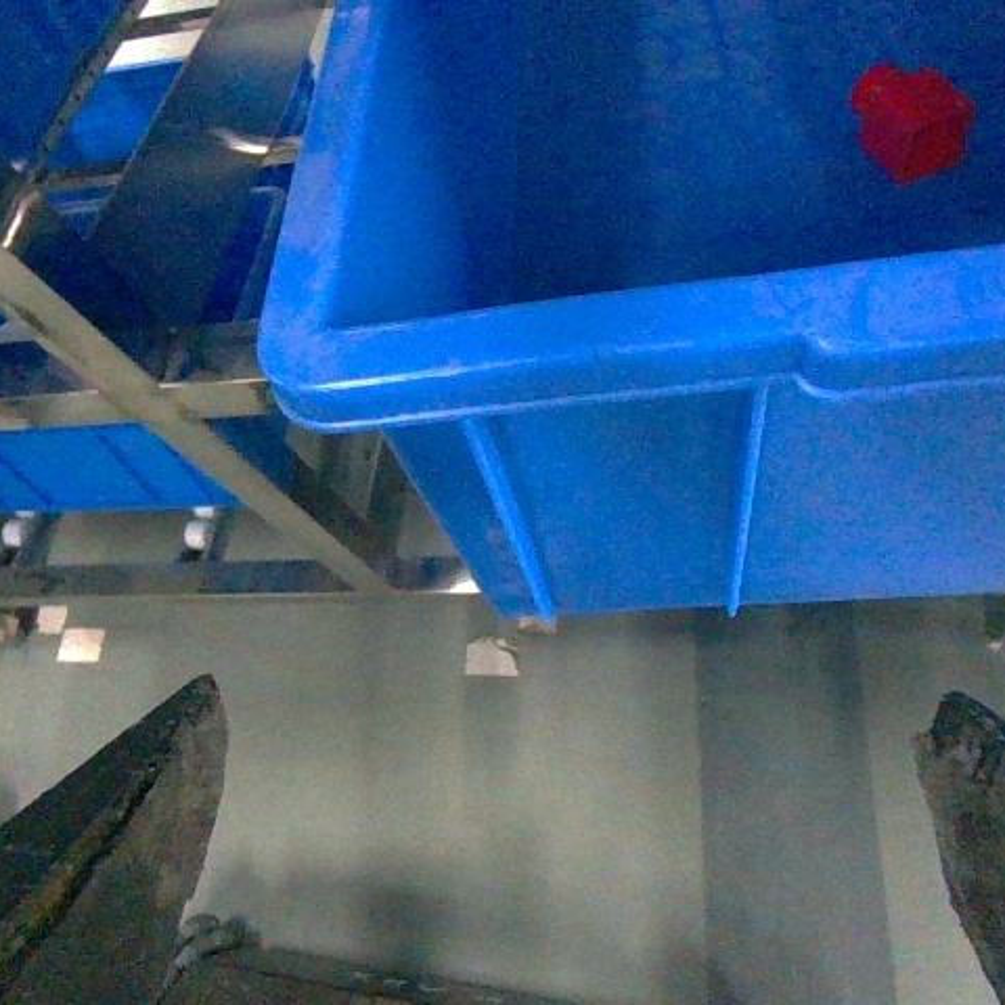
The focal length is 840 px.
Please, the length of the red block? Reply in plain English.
Best guess, 6.2 cm.
